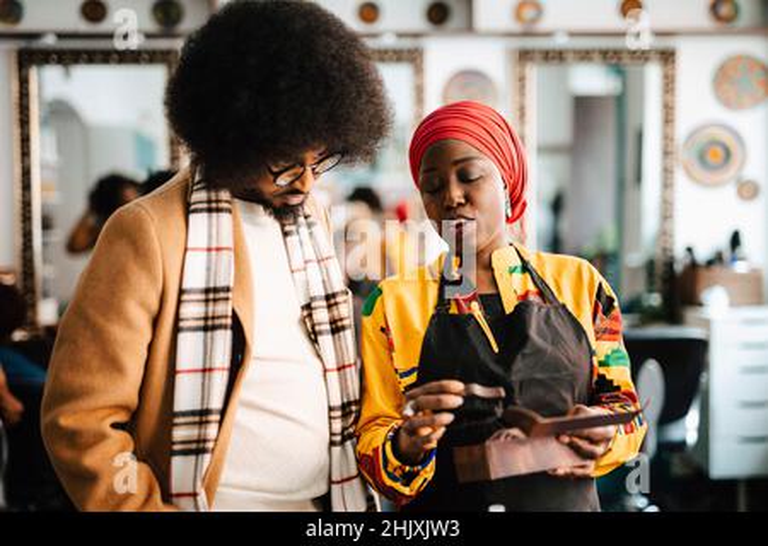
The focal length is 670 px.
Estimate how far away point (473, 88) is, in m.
2.635
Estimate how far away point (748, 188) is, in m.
2.857
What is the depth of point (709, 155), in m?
2.852
